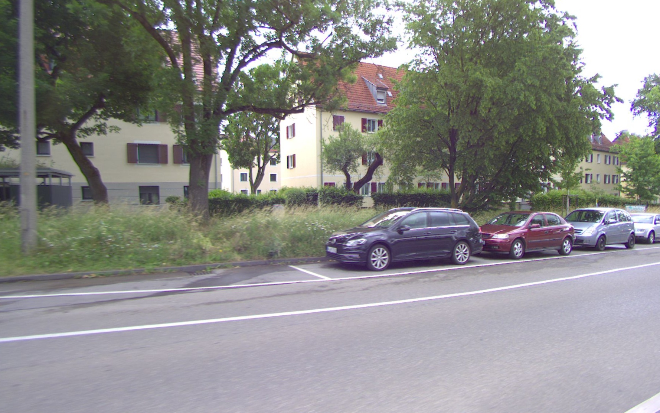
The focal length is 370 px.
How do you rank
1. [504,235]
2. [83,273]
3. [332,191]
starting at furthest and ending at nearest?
[332,191] > [504,235] > [83,273]

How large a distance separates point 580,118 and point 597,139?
48.3 meters

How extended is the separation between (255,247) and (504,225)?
7581 mm

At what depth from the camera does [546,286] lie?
278 inches

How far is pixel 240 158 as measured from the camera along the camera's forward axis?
146 feet

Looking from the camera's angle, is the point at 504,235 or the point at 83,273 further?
the point at 504,235

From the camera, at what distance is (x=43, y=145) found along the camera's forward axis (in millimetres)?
23562

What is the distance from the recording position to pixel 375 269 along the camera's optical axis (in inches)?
335

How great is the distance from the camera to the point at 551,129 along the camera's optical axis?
55.3 feet

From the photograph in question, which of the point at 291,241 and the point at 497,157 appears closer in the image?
the point at 291,241

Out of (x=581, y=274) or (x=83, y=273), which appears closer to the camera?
(x=83, y=273)

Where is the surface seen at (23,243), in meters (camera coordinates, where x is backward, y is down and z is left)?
(-7.85, 0.76, 6.56)

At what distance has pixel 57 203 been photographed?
12.2 m

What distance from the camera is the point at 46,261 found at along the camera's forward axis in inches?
301

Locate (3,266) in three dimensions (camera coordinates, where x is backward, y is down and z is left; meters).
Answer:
(-7.18, 1.13, 6.39)

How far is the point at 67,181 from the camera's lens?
23.9 m

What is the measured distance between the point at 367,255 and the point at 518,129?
12294 mm

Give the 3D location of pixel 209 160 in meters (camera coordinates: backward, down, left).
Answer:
(-15.37, -1.86, 5.08)

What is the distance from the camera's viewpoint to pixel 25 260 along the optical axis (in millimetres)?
7493

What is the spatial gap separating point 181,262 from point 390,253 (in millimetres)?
4942

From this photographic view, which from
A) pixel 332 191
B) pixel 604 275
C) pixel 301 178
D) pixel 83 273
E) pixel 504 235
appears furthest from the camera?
pixel 301 178

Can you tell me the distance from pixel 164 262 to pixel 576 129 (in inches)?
691

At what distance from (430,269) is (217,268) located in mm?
4926
